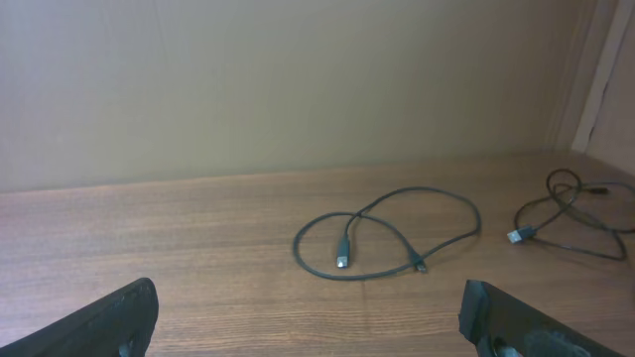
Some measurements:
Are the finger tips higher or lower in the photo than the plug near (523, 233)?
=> In the photo, the finger tips appear lower than the plug near (523, 233).
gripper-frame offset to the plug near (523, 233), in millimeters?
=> Move the gripper 255 mm to the right, 155 mm down and 259 mm forward.
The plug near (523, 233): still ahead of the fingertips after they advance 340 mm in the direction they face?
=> No
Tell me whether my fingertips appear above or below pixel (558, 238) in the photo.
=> In the photo, the fingertips are below pixel (558, 238).
